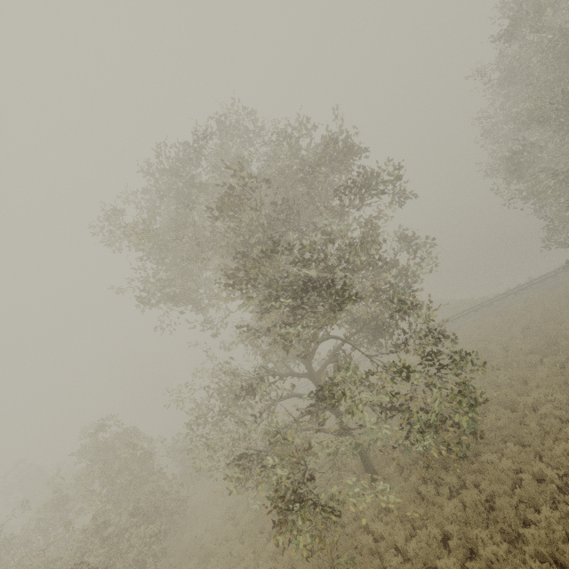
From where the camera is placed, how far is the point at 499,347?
19.0 meters

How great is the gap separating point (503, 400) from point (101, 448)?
20309mm

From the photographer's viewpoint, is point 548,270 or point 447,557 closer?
point 447,557

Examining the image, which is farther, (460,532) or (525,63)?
(525,63)

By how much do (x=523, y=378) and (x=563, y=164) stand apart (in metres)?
11.5

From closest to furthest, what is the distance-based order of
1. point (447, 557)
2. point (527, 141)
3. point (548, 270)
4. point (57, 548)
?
point (447, 557) → point (57, 548) → point (527, 141) → point (548, 270)

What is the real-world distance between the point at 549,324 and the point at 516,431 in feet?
37.6

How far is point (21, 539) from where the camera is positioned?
1410cm

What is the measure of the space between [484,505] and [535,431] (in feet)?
12.1

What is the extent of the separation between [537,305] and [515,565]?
2251cm

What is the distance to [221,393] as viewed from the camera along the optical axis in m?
13.9

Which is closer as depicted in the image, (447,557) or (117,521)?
(447,557)

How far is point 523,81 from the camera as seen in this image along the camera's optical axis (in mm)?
13992

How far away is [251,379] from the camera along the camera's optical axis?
517 inches

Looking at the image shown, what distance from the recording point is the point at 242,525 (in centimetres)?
1369

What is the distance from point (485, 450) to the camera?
10.8 meters

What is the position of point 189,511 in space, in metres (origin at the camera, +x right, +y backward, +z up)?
(-5.93, -17.81, -14.22)

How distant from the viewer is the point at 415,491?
426 inches

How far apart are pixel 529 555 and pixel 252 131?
612 inches

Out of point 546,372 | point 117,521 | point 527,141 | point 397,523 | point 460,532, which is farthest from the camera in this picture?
point 527,141
